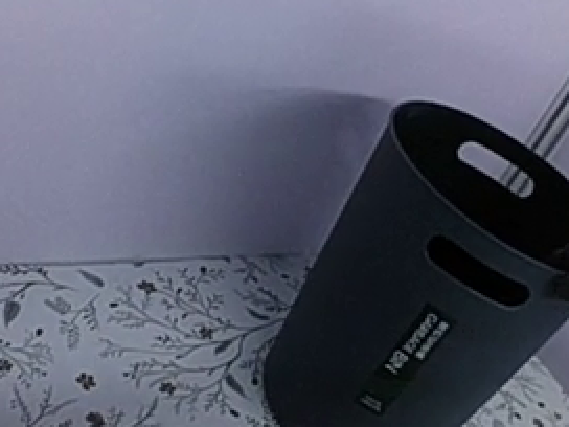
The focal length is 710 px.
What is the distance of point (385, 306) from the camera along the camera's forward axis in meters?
0.521

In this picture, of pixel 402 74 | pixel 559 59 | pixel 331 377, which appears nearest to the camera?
pixel 331 377

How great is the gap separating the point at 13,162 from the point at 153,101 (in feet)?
0.431

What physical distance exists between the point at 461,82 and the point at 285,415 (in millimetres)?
429

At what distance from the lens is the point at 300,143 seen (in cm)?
73.7

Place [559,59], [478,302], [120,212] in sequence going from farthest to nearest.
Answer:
[559,59] → [120,212] → [478,302]

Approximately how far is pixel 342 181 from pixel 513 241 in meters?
0.236

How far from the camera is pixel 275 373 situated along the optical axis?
63.0cm

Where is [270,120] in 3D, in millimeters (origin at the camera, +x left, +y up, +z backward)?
(14, 91, -694)

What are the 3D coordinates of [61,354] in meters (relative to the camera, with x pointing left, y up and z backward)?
(0.194, -0.122, -0.592)

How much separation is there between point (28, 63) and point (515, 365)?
0.453 metres

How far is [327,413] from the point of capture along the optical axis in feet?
1.940

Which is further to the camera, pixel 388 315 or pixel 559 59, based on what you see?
pixel 559 59

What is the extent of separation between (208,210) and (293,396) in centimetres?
22.3

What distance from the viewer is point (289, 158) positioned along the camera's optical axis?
746 millimetres

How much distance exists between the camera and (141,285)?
70.5cm

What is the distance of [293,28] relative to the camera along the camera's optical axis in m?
0.627

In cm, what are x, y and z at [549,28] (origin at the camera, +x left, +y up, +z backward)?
(-32.1, 22.8, -81.1)

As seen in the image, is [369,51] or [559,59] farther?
[559,59]

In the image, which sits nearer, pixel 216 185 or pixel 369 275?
pixel 369 275

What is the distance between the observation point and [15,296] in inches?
24.36

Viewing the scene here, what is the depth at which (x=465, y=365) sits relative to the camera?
52.9 centimetres

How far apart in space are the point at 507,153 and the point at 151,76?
1.098 ft
